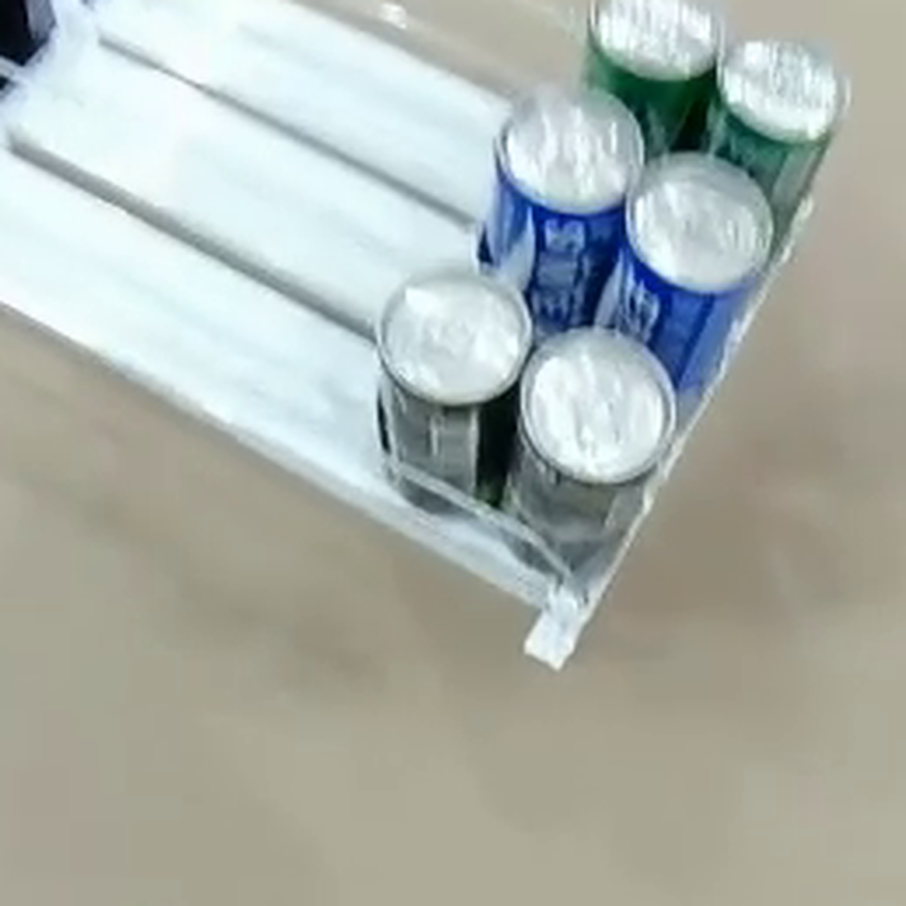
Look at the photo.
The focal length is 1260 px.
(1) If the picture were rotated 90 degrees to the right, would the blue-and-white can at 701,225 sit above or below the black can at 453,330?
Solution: below
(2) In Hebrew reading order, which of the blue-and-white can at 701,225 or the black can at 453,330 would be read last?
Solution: the black can
